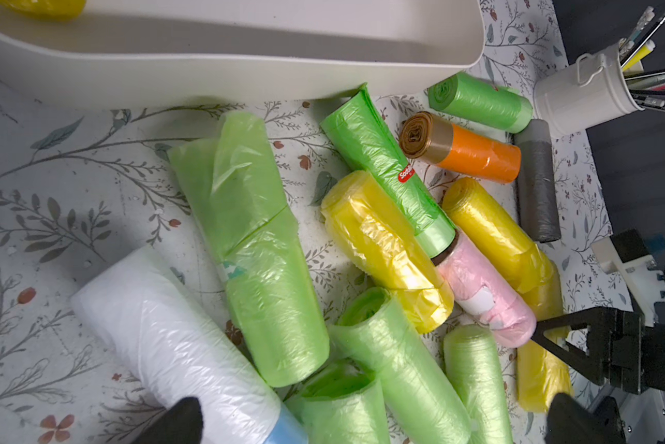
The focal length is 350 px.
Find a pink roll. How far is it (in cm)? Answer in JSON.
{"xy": [487, 298], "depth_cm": 32.2}
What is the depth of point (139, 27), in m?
0.22
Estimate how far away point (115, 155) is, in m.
0.21
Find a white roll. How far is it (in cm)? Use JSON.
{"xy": [135, 304], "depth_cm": 16.7}
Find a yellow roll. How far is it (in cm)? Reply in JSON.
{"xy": [370, 229], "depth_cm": 25.3}
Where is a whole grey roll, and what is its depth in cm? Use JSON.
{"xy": [535, 180], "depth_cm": 42.9}
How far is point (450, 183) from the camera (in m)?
0.38
